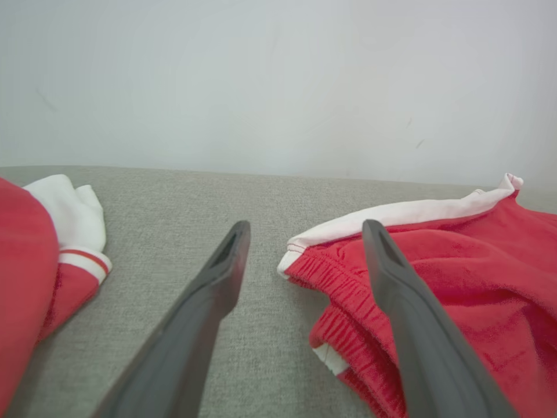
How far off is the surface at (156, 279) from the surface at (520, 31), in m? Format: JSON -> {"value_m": 0.567}
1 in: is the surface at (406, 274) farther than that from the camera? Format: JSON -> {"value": true}
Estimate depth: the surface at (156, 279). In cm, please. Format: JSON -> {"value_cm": 17.1}
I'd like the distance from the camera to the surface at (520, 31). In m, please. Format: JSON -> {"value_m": 0.378}
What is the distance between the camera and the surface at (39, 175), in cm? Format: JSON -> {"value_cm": 29.5}
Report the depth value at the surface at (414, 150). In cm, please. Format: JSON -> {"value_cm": 47.5}
